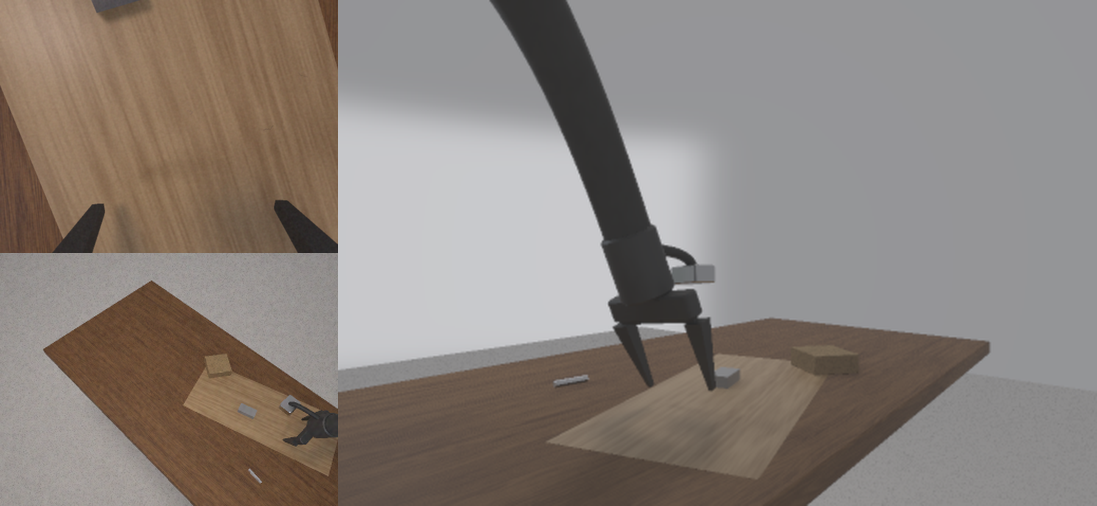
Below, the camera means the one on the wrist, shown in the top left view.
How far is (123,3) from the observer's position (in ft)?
0.469

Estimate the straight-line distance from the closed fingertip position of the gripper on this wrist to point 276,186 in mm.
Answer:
77

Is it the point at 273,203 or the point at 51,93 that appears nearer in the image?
the point at 51,93

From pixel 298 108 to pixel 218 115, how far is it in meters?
0.060

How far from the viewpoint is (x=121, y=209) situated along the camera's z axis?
14.9 cm

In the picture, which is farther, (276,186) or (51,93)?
(276,186)

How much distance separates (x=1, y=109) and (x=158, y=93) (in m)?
0.097

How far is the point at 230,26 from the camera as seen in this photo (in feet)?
0.505

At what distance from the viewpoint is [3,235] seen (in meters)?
0.141

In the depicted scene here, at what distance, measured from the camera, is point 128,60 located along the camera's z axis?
146 millimetres

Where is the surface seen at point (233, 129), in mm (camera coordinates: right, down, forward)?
(46, 3, 157)

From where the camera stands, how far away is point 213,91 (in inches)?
6.07

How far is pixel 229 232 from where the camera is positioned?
16.0 centimetres

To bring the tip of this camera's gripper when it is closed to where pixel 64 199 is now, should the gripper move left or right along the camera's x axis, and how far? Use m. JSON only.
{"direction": "left", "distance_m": 0.079}

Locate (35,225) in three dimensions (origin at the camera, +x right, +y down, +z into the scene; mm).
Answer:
(-85, 63, 143)

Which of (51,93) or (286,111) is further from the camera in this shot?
(286,111)

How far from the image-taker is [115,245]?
0.150 m

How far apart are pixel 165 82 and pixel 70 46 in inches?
2.50

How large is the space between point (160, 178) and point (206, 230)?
0.163 ft

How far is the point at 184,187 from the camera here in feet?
0.506

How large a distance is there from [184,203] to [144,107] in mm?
71

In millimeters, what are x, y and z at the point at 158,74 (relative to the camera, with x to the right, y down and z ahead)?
(-7, -35, 149)

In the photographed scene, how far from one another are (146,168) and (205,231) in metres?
0.061

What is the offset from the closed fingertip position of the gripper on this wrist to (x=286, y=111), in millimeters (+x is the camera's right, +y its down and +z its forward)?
(73, -55, 36)
